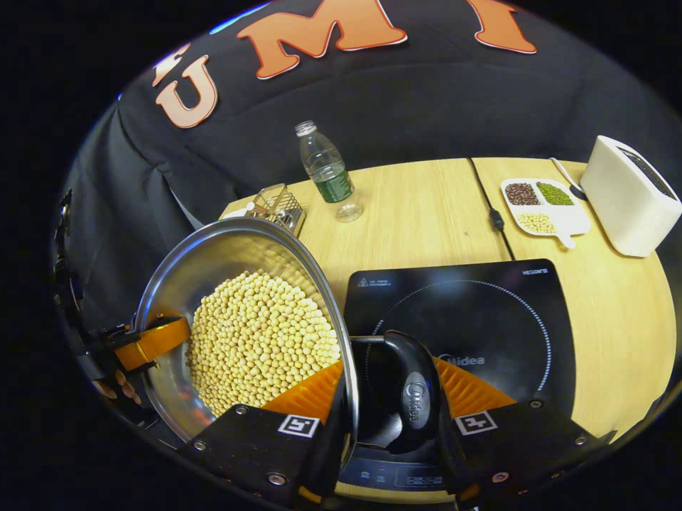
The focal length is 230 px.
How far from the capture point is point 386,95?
35.1cm

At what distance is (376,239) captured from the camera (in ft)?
1.20

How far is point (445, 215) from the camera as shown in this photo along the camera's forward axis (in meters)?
0.35

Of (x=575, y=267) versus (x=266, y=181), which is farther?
(x=266, y=181)

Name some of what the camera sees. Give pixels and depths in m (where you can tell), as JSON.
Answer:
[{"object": "light wood-grain table", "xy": [418, 212], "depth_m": 0.372}, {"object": "pot", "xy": [212, 263], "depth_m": 0.194}, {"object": "glossy black induction cooktop", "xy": [496, 312]}]

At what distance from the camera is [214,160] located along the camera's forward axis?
55.6 centimetres

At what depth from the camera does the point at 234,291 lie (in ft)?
0.64

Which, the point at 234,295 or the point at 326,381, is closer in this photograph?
the point at 326,381

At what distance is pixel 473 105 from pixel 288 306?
0.54 m

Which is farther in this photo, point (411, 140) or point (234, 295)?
point (411, 140)

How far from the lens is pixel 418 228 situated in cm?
35.2

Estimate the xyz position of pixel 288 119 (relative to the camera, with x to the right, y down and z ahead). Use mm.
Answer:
(-144, -361, 436)

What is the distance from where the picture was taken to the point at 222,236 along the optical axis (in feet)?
0.58

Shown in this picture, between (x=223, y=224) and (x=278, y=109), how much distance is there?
16.82 inches

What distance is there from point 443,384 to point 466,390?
0.01 metres

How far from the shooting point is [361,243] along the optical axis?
0.37 m

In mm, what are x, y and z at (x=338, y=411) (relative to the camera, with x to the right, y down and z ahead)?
(-5, 74, 74)

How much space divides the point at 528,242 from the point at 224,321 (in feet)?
1.33
